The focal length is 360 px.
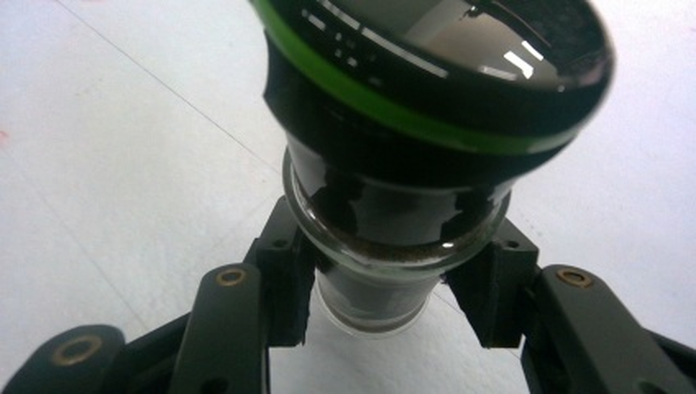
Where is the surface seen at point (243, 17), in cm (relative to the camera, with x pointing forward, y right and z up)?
(26.3, -7.7, 13.3)

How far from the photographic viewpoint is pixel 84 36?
0.257 metres

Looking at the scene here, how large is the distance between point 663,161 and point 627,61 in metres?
0.079

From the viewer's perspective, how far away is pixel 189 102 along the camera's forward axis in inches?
8.64

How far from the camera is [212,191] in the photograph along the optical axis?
0.186 m

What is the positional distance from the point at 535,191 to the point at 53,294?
0.768 ft

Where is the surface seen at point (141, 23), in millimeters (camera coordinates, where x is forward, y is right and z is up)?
(263, -153, 129)

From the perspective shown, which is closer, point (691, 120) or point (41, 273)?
point (41, 273)

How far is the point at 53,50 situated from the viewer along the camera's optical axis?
251mm

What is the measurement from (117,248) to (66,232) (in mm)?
31

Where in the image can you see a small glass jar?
(386, 247)

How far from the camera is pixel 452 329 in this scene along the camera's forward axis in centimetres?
14.7

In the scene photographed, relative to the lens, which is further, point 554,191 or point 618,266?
point 554,191

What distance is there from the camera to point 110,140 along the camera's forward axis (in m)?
0.207

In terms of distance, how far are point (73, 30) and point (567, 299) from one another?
1.130 ft

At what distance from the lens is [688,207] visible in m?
0.171

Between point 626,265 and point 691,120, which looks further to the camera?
point 691,120

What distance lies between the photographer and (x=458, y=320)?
149 mm
